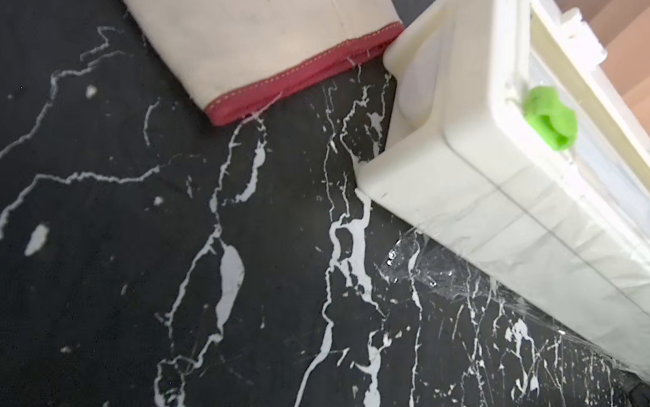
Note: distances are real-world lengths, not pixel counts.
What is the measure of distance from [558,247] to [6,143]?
0.662 ft

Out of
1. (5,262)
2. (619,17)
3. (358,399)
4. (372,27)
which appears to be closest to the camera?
(5,262)

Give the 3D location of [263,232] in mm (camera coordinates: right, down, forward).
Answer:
(-22, 11, 159)

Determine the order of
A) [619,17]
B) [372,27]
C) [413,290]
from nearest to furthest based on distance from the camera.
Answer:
[413,290], [372,27], [619,17]

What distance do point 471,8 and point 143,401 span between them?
171 mm

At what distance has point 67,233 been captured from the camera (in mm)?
124

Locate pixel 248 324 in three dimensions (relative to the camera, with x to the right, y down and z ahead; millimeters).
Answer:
(-26, 39, 145)

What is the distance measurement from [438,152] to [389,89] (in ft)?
0.27

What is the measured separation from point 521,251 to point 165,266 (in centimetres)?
15.4

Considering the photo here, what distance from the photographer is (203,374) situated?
0.432 feet

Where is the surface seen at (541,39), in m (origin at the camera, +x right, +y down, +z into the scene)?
(0.093, -0.065, 0.178)

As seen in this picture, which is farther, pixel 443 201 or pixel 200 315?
pixel 443 201

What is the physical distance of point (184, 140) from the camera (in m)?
0.15

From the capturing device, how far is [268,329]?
148 mm

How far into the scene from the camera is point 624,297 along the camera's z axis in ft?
0.66

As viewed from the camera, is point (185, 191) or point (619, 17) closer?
point (185, 191)

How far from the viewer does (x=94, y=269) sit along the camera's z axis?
0.12m

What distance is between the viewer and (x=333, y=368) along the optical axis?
157 millimetres

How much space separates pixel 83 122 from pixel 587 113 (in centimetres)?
20.7

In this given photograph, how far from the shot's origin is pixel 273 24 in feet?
0.59

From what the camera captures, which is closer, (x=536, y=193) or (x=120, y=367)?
(x=120, y=367)

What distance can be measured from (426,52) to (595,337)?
8.26 inches

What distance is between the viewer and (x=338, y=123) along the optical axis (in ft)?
0.64
